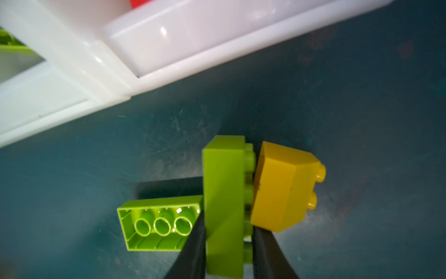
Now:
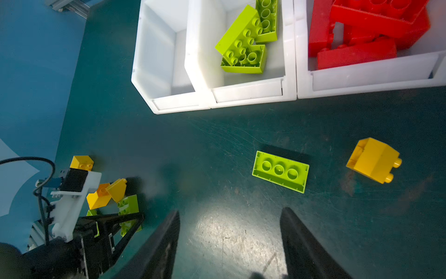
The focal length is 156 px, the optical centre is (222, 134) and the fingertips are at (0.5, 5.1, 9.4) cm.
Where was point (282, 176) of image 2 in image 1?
[171, 233]
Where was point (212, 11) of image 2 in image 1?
out of view
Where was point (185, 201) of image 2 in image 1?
out of view
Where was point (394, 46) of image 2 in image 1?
out of view
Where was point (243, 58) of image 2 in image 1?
out of view
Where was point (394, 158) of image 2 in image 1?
[316, 169]
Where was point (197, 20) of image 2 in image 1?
out of view
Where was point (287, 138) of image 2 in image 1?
[161, 162]
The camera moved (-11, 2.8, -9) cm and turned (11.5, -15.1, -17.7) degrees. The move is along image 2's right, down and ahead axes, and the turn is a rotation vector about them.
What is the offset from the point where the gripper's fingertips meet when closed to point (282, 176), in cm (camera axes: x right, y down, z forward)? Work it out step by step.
In image 1: (171, 233)
Lens distortion: small
Corrected for the turn = (171, 233) rotated by (-11.5, 15.1, 17.7) degrees = (175, 256)
Shift in x = 175 − 282 = -107 px
Pixels from centre = 175 − 222 = -47 px
Depth = (focal length × move right − pixels from centre × move ahead) ÷ shift = (156 × (-11) − (-47) × (-9)) ÷ (-107) = (-1716 − 423) ÷ (-107) = -2139 ÷ (-107) = 20.0 cm
Right of the camera ≈ 7.8 cm
Down from the camera ≈ 5.0 cm
From the fingertips = (right, down, depth) − fingertips = (7.8, 5.0, 20.0) − (0.5, 5.1, 9.4) = (7.3, -0.1, 10.6) cm
Between the fingers? no
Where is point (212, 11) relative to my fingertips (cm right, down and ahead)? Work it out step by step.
In image 1: out of view, so can't triangulate
Depth by eye ≈ 23.0 cm
Right of the camera ≈ -1.4 cm
Down from the camera ≈ -16.9 cm
From the fingertips = (right, down, depth) − fingertips = (-1.4, -16.9, 23.0) − (0.5, 5.1, 9.4) = (-1.9, -22.0, 13.6) cm
Between the fingers? no
